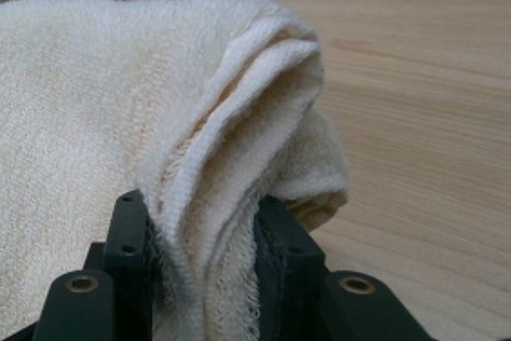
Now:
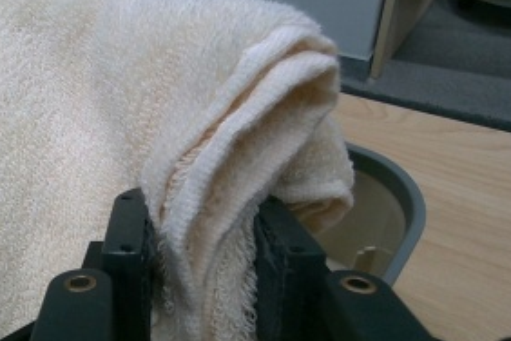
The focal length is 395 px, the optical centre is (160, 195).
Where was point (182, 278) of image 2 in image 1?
moved
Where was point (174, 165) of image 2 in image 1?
moved
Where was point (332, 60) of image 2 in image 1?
moved
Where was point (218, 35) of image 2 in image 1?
moved
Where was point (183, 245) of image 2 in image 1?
moved
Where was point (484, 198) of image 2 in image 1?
out of view
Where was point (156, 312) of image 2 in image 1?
moved
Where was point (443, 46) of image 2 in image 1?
out of view
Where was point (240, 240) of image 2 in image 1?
moved
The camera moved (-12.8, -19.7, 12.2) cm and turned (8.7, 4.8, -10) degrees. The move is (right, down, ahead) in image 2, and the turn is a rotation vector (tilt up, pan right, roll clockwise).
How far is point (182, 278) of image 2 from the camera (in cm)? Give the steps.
In image 1: it moved, so can't triangulate
Depth by eye ≈ 8.6 cm
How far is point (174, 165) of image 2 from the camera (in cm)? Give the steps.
In image 1: it moved, so can't triangulate
Depth by eye ≈ 8.7 cm
